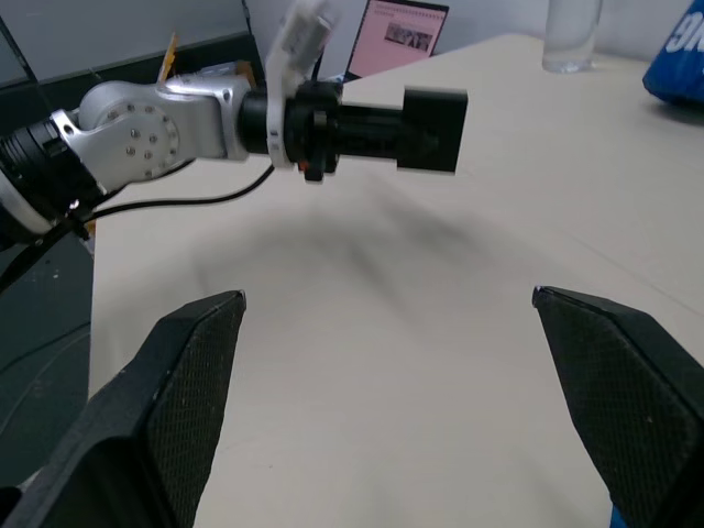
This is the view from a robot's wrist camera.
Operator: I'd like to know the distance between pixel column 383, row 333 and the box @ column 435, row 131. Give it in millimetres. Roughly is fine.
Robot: 144
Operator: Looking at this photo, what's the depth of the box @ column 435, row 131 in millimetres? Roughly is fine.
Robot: 296
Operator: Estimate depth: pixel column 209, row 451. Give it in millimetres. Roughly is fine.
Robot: 76
